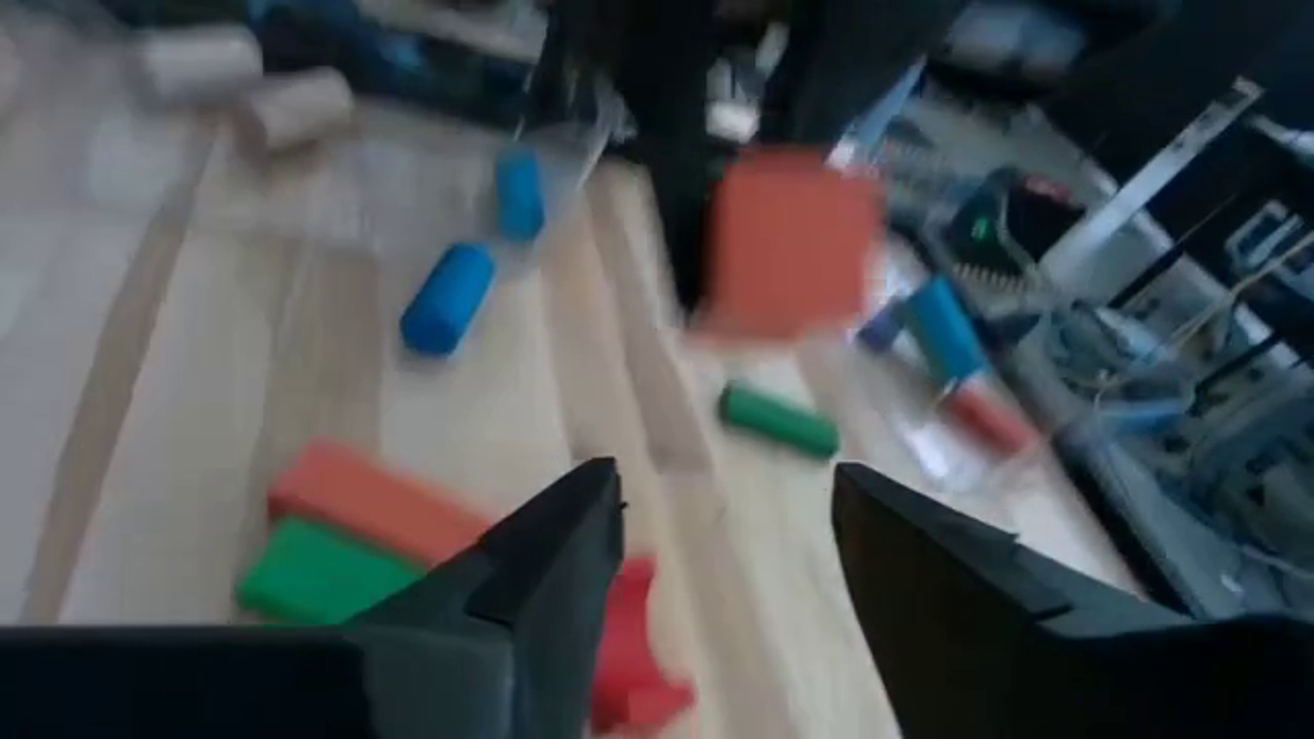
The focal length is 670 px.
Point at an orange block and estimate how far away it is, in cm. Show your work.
Pixel: (795, 212)
Opposite edges: (711, 244), (879, 244)
Size in the image = 879 - 711 = 168 px
Physical size ~ 3.2 cm
Depth = focal length * physical size / size in the image = 670 * 3.2 / 168 = 12.8 cm
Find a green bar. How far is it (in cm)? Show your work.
Pixel: (754, 411)
Opposite edges: (722, 398), (837, 441)
Size in the image = sqrt((837 - 722)**2 + (441 - 398)**2) = 123 px
Physical size ~ 7.5 cm
Depth = focal length * physical size / size in the image = 670 * 7.5 / 123 = 40.9 cm
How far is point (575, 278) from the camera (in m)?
0.418
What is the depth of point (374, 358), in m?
0.314
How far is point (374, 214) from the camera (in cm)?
37.7
